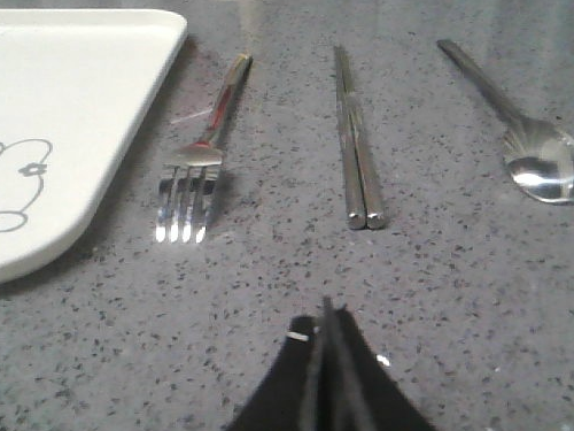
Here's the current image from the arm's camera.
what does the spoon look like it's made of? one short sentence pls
The spoon looks like it's made of shiny metal, probably stainless steel.
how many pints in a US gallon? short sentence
There are 8 pints in a US gallon.
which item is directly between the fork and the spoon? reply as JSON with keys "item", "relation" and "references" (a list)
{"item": "chopsticks", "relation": "between", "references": ["fork", "spoon"]}
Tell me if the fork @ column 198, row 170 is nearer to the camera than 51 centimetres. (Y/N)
Y
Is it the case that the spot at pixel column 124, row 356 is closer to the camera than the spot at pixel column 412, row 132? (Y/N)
Y
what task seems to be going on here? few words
Setting out or sorting tableware
